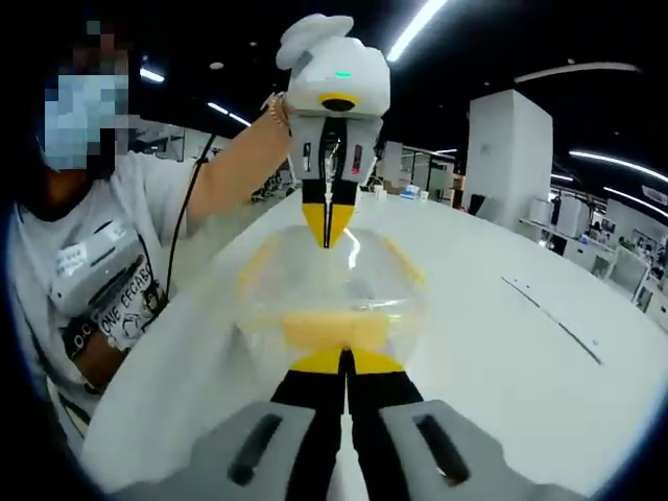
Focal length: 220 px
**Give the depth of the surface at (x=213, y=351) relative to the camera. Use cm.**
About 16.0 cm

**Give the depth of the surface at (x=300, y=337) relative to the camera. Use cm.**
About 11.7 cm

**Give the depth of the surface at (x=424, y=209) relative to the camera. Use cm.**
About 121.2 cm

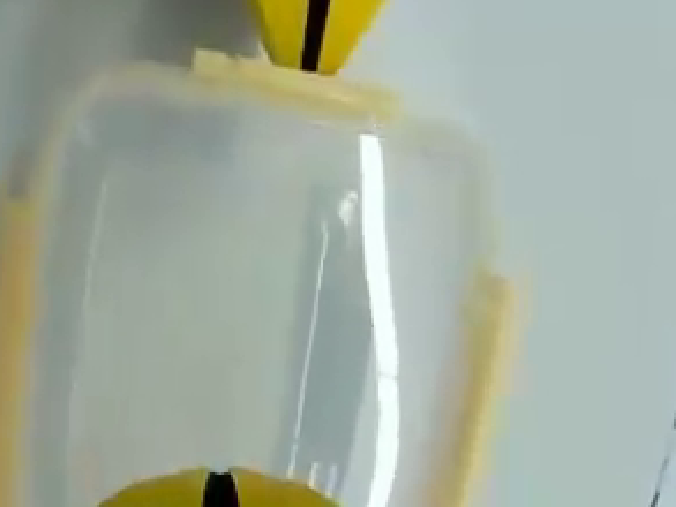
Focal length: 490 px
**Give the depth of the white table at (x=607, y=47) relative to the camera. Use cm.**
About 29.1 cm

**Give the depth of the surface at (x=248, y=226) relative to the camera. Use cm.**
About 19.7 cm

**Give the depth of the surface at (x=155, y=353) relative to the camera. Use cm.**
About 18.2 cm

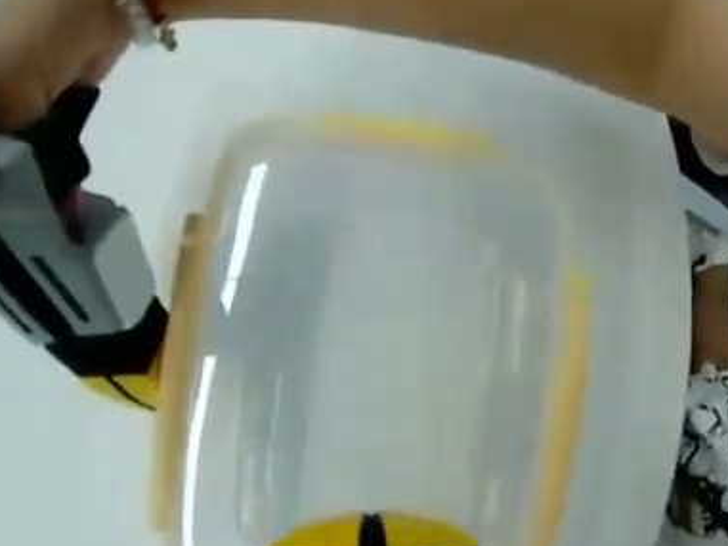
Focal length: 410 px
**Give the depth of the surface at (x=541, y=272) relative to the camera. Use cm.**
About 20.6 cm

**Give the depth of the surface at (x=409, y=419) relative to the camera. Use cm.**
About 18.9 cm

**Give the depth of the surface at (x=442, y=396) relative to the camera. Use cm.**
About 19.1 cm

